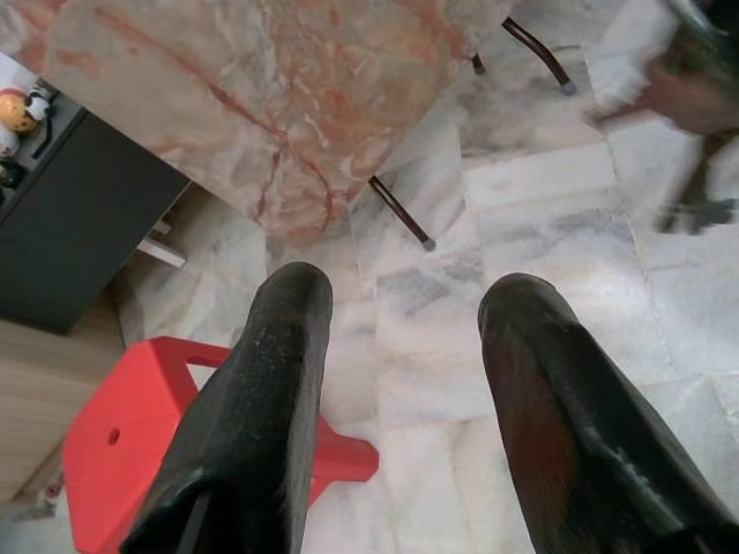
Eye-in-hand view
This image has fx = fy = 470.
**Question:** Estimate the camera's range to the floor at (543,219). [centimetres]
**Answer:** The floor at (543,219) sits 94.4 centimetres from the camera.

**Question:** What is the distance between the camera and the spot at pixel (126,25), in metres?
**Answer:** Looking through the camera, the spot at pixel (126,25) is about 0.616 metres away.

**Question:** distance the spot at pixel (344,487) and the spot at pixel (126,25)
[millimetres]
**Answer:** The actual distance between the spot at pixel (344,487) and the spot at pixel (126,25) is close to 873 millimetres.

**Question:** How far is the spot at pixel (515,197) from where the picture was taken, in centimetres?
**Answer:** The depth of the spot at pixel (515,197) is 99.9 centimetres.

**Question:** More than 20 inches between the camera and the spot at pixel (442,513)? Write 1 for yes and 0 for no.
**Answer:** 1

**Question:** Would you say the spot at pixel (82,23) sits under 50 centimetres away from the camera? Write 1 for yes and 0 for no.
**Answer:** 0

